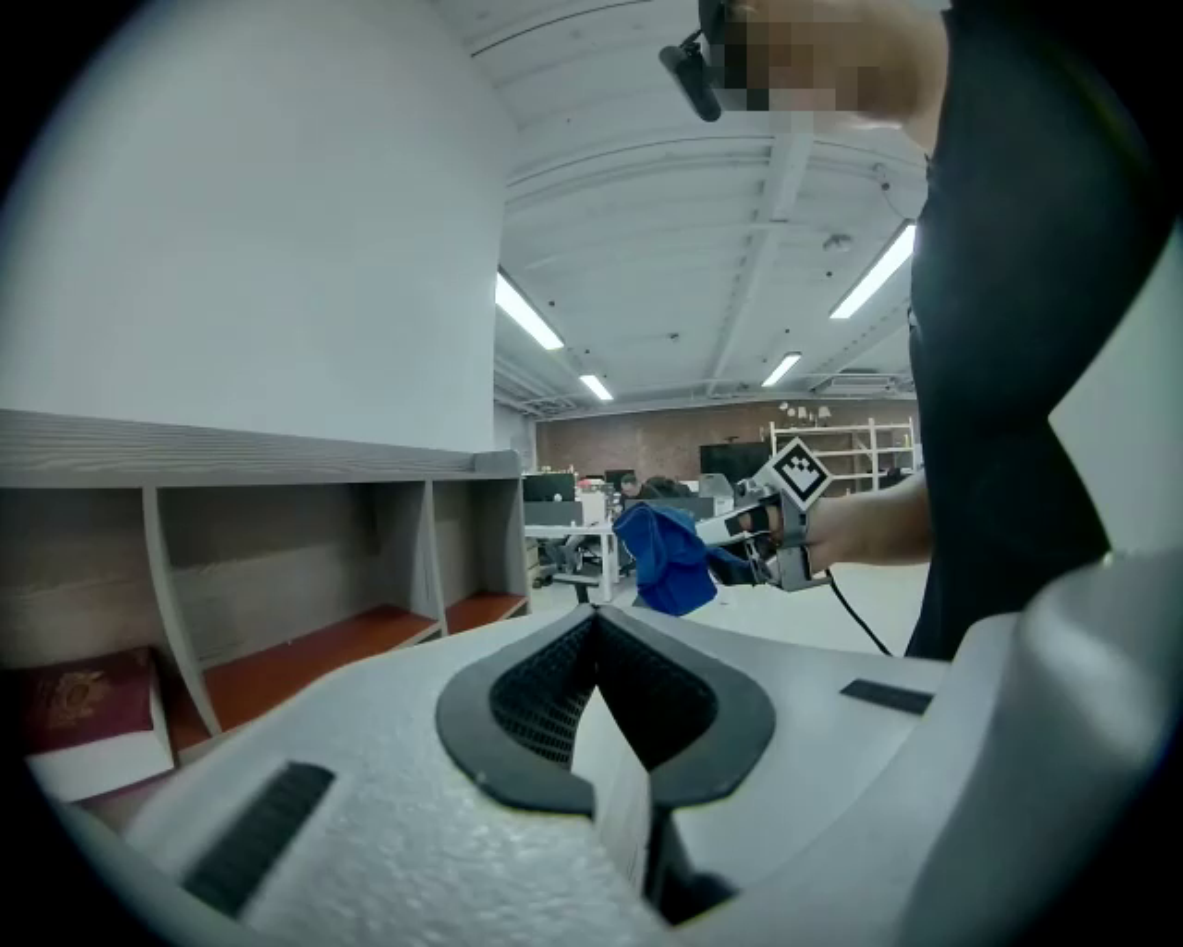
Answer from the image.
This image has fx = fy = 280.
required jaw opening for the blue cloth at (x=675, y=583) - 7.2 cm.
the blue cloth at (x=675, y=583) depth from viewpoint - 26.6 cm.
